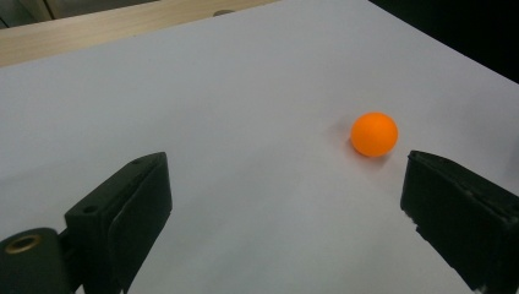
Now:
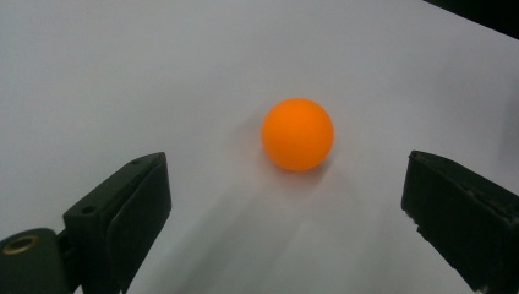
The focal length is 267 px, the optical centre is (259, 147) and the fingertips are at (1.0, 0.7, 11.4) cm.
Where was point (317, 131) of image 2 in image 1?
[387, 133]
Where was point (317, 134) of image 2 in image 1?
[387, 134]
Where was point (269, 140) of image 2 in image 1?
[356, 135]
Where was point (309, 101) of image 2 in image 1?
[383, 114]
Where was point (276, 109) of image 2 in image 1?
[363, 117]
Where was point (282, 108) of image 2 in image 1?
[367, 117]
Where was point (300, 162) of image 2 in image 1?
[374, 151]
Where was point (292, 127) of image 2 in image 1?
[373, 128]
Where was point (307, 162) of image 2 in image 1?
[379, 151]
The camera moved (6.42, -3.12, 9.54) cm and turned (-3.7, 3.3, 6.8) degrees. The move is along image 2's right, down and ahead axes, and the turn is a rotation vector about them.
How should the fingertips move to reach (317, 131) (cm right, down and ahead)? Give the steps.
Same point in image 1: (387, 133)
Lens distortion: small
Corrected for the turn = (387, 133) rotated by (3.7, -3.3, -6.8) degrees = (366, 102)
Parallax in x = 366 − 317 = 49 px
Pixels from centre = 366 − 259 = 107 px
Depth = (focal length × move right − pixels from centre × move ahead) ÷ parallax = (267 × 6.42 − 107 × 9.54) ÷ 49 = (1714.14 − 1020.78) ÷ 49 = 693.36 ÷ 49 = 14.2 cm
Right of the camera = (x − centre x) × depth ÷ focal length = (317 − 259) × 14.2 ÷ 267 = 3.1 cm
Down from the camera = (y − centre y) × depth ÷ focal length = (131 − 147) × 14.2 ÷ 267 = -0.9 cm
Offset = (right, down, depth) − fingertips = (3.1, -0.9, 14.2) − (1.0, 0.7, 11.4) = (2.1, -1.6, 2.8) cm
Is that point where the fingertips would close? no
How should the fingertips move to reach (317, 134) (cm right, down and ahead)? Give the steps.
Same point in image 1: (387, 134)
Lens distortion: small
Corrected for the turn = (387, 134) rotated by (3.7, -3.3, -6.8) degrees = (366, 103)
Parallax in x = 366 − 317 = 49 px
Pixels from centre = 366 − 259 = 107 px
Depth = (focal length × move right − pixels from centre × move ahead) ÷ parallax = (267 × 6.42 − 107 × 9.54) ÷ 49 = (1714.14 − 1020.78) ÷ 49 = 693.36 ÷ 49 = 14.2 cm
Right of the camera = (x − centre x) × depth ÷ focal length = (317 − 259) × 14.2 ÷ 267 = 3.1 cm
Down from the camera = (y − centre y) × depth ÷ focal length = (134 − 147) × 14.2 ÷ 267 = -0.7 cm
Offset = (right, down, depth) − fingertips = (3.1, -0.7, 14.2) − (1.0, 0.7, 11.4) = (2.1, -1.4, 2.8) cm
Is that point where the fingertips would close? no
